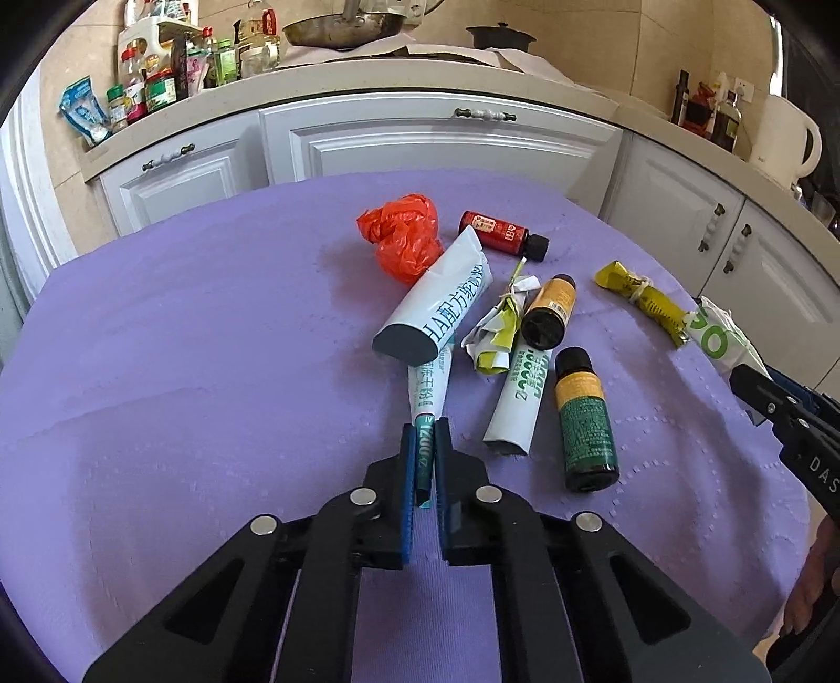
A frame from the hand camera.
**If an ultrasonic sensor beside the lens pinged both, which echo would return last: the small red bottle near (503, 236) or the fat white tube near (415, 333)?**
The small red bottle

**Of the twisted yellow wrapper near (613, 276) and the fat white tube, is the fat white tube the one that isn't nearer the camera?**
No

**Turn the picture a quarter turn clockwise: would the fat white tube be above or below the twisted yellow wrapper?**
Above

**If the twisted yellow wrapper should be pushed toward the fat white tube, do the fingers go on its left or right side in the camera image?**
Right

